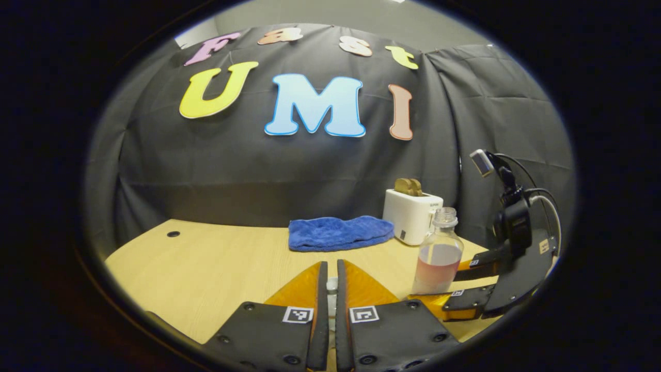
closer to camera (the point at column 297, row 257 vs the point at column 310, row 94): the point at column 297, row 257
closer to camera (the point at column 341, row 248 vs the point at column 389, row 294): the point at column 389, row 294
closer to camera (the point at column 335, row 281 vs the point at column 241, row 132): the point at column 335, row 281
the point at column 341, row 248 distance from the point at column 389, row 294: 413 millimeters
